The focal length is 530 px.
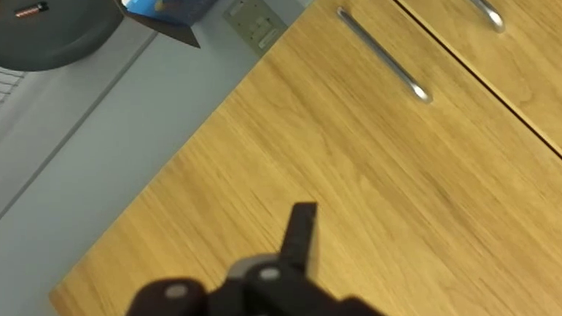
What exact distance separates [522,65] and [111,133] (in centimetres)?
86.5

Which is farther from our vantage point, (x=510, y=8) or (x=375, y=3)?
(x=375, y=3)

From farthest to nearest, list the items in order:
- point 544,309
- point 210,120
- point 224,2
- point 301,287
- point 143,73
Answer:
point 143,73 > point 224,2 > point 210,120 > point 544,309 > point 301,287

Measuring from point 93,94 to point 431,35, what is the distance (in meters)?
0.83

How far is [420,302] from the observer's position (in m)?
0.41

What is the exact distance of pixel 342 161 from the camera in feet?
1.48

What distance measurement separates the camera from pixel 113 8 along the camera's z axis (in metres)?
1.04

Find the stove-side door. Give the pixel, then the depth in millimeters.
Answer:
[337, 153], 454 millimeters

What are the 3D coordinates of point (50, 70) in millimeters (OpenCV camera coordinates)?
(-439, -169, 1105)

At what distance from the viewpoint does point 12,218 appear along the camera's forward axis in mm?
1167

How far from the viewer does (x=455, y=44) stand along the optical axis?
41.1 centimetres

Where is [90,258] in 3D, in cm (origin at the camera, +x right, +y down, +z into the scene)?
(-18.9, 10.1, 56.9)

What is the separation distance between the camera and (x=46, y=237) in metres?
1.14

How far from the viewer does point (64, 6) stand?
96.9cm

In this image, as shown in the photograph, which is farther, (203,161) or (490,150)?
(203,161)

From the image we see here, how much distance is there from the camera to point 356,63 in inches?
17.73

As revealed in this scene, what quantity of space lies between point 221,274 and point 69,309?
182mm

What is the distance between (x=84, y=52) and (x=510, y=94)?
888mm
